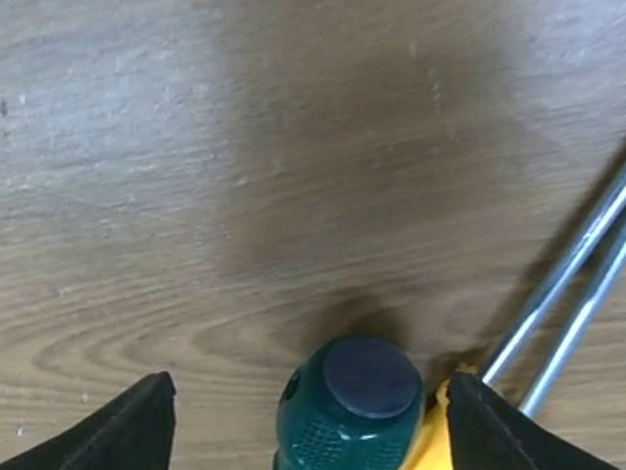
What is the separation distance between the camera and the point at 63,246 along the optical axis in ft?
0.56

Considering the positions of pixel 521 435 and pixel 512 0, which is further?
pixel 512 0

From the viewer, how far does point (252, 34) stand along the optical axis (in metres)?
0.14

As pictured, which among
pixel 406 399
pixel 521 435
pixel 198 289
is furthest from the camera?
pixel 198 289

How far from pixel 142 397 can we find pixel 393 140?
72mm

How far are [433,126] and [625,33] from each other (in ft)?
0.13

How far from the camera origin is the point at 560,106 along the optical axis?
0.464ft

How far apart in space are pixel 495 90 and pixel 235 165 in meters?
0.06

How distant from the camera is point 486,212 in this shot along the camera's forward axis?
0.512 feet

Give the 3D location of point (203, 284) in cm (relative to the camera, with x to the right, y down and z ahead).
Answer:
(-2.7, 1.2, 17.3)

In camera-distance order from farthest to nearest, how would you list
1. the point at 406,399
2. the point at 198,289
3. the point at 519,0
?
the point at 198,289 → the point at 406,399 → the point at 519,0

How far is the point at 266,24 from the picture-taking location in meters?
0.14

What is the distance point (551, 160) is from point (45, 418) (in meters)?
0.16

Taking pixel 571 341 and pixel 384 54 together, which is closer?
pixel 384 54

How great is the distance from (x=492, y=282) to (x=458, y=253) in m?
0.01

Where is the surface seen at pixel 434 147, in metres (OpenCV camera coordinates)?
(0.026, -0.018, 0.149)

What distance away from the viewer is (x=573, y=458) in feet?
0.30

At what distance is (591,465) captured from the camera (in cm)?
9.0

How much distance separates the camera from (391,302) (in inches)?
6.76

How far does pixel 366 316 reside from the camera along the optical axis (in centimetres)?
17.4

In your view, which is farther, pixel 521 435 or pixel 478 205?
pixel 478 205

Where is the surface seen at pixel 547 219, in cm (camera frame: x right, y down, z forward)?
(5.2, -0.3, 15.5)

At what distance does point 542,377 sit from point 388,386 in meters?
0.05
